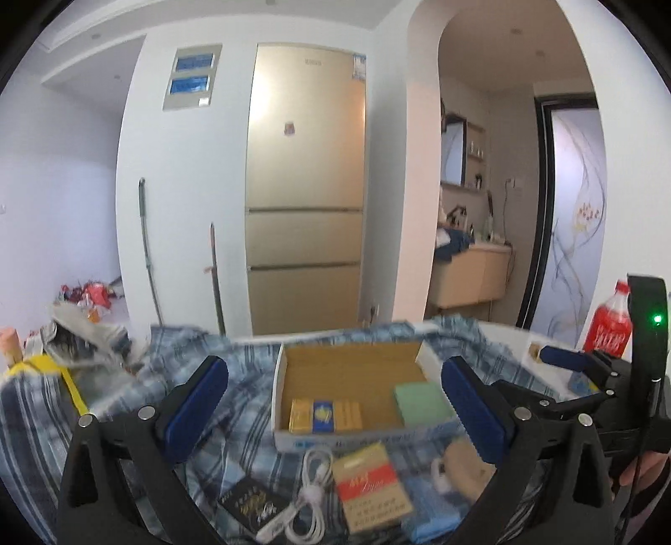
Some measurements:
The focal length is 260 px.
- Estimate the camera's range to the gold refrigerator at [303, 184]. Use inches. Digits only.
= 40.5
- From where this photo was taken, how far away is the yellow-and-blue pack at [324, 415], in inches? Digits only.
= 11.2
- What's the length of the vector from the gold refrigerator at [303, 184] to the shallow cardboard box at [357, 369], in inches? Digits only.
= 33.6
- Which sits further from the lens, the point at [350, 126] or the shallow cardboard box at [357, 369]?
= point at [350, 126]
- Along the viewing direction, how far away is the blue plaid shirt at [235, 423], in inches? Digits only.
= 10.8
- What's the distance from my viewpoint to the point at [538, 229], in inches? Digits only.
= 60.1
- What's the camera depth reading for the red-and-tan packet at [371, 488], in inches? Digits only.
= 6.9
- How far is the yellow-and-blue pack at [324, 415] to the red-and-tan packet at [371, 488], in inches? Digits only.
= 4.7
